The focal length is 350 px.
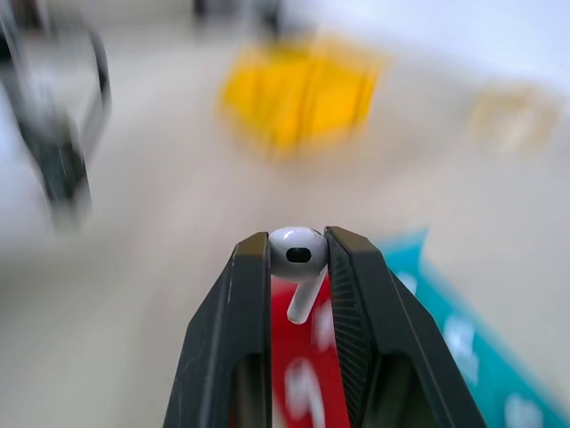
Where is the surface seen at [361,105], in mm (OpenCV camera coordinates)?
(103, -138, 448)

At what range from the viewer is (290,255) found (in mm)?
96

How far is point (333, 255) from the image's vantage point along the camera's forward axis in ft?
0.29

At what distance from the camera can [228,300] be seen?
6.6 centimetres

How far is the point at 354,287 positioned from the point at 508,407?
7.80 inches

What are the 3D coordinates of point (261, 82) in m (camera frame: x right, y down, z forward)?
(-0.024, -0.162, 0.432)

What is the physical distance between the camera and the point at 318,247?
0.10 m

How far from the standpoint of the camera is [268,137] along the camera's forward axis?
0.41m

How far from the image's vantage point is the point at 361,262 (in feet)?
0.24

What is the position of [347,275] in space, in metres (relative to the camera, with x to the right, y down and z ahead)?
(0.014, 0.013, 0.073)

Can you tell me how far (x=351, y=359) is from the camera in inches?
2.76

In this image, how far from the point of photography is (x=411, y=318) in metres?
0.06

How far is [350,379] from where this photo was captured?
0.236ft

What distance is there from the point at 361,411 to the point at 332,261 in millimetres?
35
